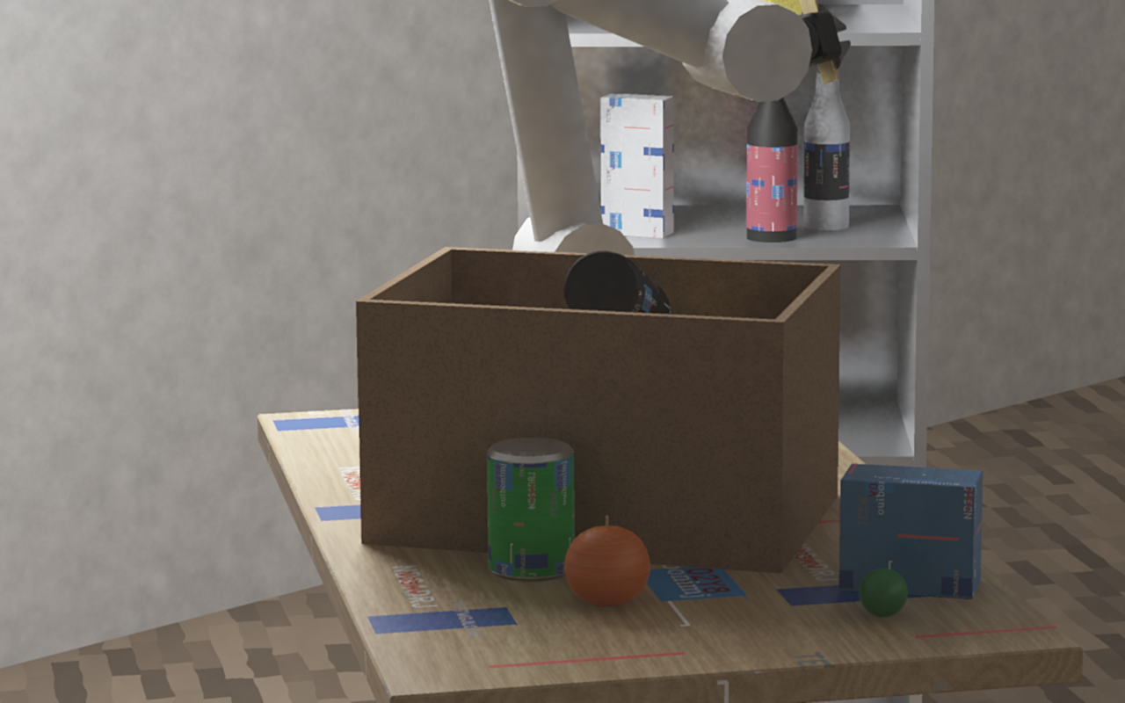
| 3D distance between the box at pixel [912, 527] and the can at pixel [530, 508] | 0.3 m |
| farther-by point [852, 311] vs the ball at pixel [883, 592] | 1.9 m |
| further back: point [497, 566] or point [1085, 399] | point [1085, 399] |
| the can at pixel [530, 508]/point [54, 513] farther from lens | point [54, 513] |
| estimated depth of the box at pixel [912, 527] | 2.7 m |
